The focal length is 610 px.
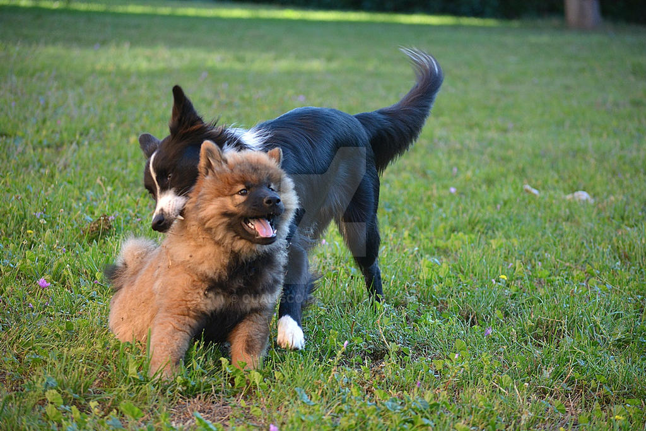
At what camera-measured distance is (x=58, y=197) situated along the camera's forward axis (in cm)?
502

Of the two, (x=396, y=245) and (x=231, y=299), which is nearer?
(x=231, y=299)

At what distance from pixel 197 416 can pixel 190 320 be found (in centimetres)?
48

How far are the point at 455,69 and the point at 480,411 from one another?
13.5 meters

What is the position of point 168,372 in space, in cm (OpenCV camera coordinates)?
(-73, 74, 289)

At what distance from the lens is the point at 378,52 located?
17625mm

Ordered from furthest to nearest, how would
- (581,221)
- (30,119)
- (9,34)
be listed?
(9,34), (30,119), (581,221)

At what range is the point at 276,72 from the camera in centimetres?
1284

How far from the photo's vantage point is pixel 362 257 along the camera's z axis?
426cm

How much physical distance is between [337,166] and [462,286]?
1235mm

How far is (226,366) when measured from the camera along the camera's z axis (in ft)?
9.87

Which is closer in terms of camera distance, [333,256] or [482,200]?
[333,256]

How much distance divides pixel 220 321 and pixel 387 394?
0.90 metres

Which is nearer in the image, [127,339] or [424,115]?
[127,339]

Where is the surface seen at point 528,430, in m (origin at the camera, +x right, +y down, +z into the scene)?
(0.96, 1.00, 2.85)

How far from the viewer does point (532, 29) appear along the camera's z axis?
25.8 m

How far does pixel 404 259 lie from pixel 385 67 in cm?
1108

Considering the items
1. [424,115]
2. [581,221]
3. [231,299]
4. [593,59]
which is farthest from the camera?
[593,59]

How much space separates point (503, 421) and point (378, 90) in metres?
9.42

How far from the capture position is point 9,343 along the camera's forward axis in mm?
3211

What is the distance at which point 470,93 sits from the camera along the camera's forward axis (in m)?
12.5

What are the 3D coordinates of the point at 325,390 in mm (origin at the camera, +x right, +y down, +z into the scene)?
(11, 863, 3016)

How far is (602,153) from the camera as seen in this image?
8.30 m
